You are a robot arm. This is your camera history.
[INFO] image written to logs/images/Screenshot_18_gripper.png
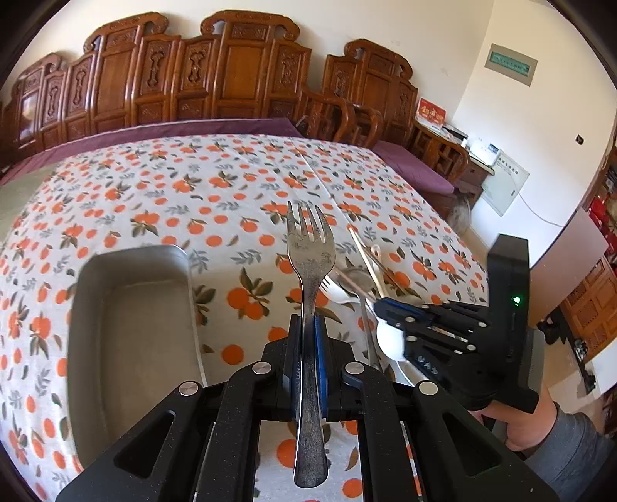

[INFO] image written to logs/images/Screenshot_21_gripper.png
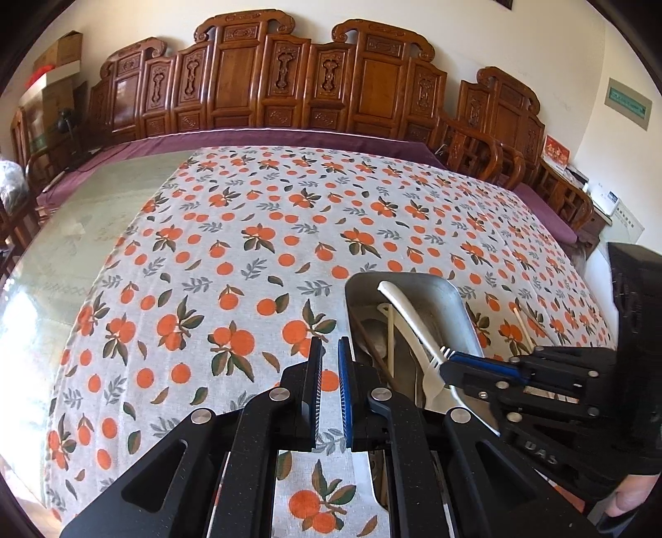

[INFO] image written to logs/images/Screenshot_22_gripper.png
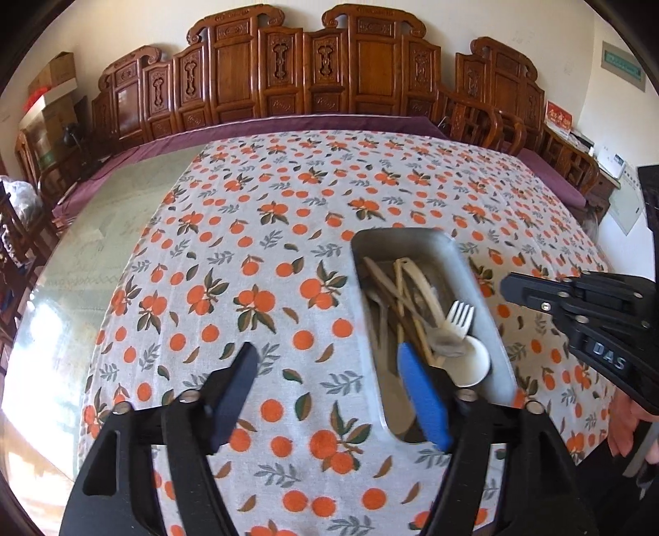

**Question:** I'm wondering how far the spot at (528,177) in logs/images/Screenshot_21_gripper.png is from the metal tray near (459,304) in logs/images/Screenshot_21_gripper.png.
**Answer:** 65.5 inches

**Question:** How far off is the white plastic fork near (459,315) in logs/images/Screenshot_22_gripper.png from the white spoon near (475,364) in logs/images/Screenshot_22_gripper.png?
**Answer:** 2.1 inches

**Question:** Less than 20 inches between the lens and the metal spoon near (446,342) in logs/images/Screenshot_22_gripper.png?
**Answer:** Yes

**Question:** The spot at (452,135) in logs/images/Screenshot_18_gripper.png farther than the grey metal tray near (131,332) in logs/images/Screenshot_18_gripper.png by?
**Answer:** 47.3 inches

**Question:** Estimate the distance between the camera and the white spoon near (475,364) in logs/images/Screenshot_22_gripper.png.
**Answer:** 7.8 inches

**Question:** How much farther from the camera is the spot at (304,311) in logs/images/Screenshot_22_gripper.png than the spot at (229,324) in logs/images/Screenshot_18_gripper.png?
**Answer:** 1.8 inches

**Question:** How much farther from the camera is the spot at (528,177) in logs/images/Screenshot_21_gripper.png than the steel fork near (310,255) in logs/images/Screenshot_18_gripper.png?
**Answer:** 40.7 inches

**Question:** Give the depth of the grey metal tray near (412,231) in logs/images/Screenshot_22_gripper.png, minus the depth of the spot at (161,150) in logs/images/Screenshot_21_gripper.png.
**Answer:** -21.0 inches

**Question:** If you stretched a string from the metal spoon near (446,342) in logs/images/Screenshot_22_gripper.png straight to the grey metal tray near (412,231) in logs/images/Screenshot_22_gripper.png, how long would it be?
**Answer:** 5.0 inches

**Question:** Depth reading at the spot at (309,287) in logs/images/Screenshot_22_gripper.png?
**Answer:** 11.2 inches

